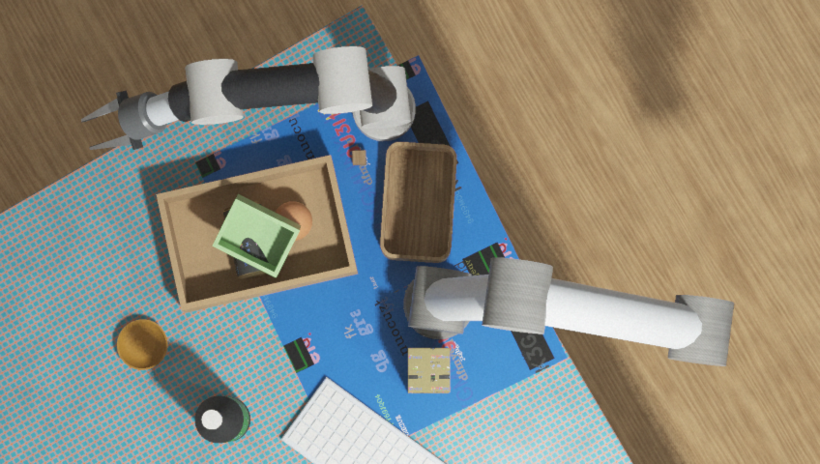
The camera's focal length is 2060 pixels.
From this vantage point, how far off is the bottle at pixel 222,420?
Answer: around 3.23 metres
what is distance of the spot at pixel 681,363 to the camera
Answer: around 4.40 metres
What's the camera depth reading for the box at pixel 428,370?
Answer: around 3.31 metres
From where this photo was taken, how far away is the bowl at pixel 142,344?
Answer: around 3.50 metres
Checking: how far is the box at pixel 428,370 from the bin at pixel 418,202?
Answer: around 0.35 metres
